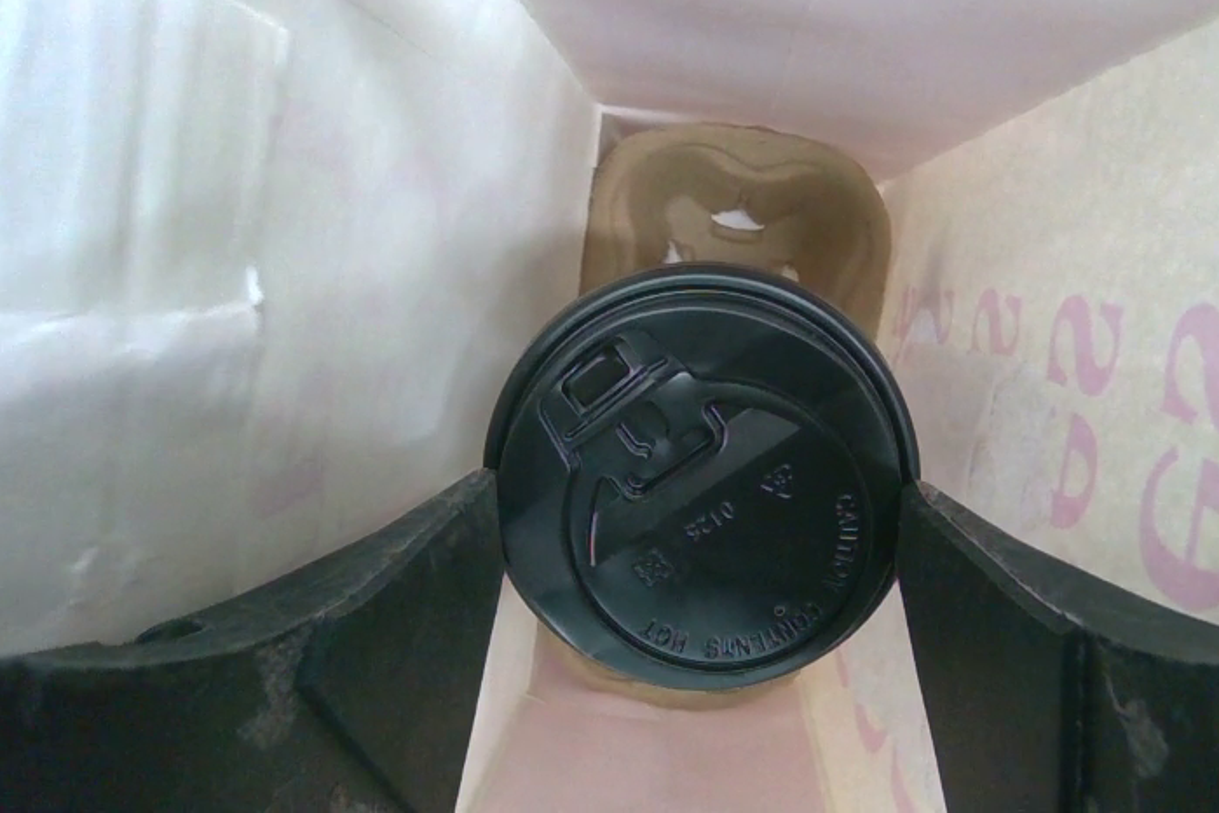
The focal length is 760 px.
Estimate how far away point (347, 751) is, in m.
0.083
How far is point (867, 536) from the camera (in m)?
0.145
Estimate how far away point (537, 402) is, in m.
0.141
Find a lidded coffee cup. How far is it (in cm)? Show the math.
Pixel: (693, 560)
Opposite edges: (661, 687), (731, 268)
Apparent size = √((731 − 661)² + (687 − 268)²) = 425 px
Physical size ≈ 8.3 cm
Distance from the camera = focal length × physical size / apparent size = 760 × 8.3 / 425 = 14.8 cm
